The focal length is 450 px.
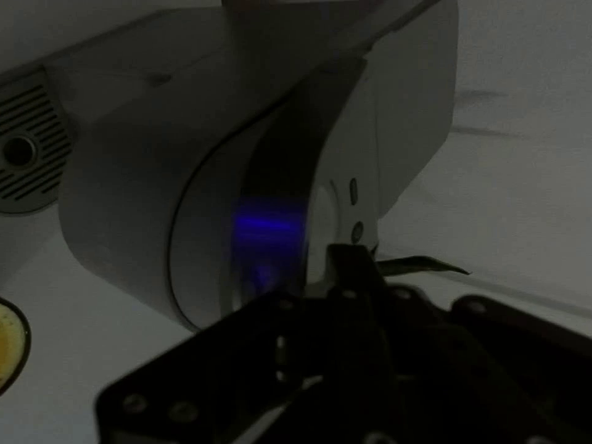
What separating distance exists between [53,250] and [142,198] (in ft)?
1.01

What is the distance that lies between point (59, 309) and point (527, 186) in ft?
2.03

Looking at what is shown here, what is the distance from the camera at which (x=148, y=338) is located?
1.915ft

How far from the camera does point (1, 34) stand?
0.35 metres

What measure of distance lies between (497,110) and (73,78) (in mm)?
523

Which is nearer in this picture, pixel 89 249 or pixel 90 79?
pixel 89 249

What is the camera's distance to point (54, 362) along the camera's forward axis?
475mm

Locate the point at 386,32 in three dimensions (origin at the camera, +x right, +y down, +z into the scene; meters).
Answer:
(0.051, -0.107, 0.259)

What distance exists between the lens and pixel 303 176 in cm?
16.9

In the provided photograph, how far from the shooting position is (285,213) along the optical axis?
162 millimetres

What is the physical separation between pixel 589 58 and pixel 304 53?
0.44m

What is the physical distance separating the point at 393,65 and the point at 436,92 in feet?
0.28

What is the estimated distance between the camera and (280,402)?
0.12m

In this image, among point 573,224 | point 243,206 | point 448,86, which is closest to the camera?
point 243,206

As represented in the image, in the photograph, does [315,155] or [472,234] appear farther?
[472,234]

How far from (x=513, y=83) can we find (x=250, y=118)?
51.2cm

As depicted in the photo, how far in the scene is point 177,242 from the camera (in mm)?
180

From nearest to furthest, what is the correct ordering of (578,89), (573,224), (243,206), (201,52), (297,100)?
(243,206), (297,100), (201,52), (578,89), (573,224)

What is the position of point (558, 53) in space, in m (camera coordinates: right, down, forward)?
(0.306, -0.197, 0.548)

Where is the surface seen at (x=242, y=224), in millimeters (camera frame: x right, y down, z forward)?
(-19, 1, 162)

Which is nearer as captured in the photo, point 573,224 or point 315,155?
point 315,155

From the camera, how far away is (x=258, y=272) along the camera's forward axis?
16.1 centimetres

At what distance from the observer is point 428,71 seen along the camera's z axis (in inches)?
12.33
